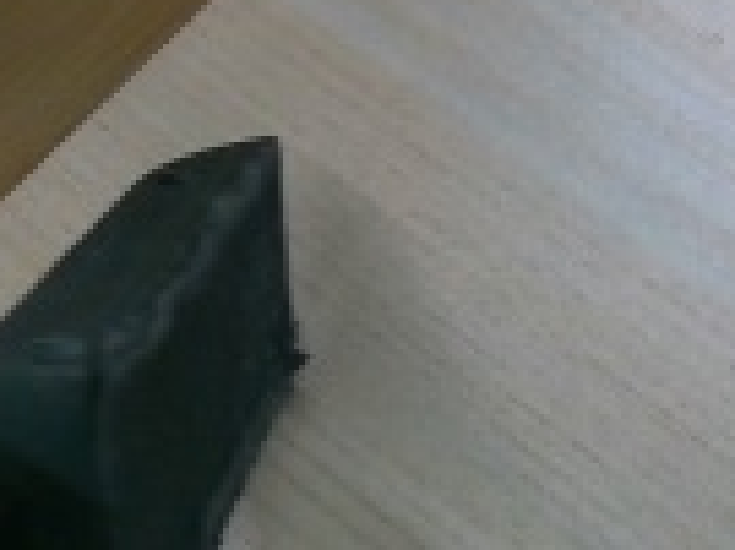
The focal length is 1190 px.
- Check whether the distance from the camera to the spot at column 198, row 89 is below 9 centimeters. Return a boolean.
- False
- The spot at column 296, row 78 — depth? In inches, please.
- 4.8 inches.
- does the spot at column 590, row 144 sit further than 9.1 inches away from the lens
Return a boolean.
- False
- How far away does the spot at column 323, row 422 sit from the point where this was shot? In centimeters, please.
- 10.9 centimeters.
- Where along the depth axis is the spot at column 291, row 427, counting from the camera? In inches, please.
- 4.3 inches.
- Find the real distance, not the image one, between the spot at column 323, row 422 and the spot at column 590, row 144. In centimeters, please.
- 3.6 centimeters.
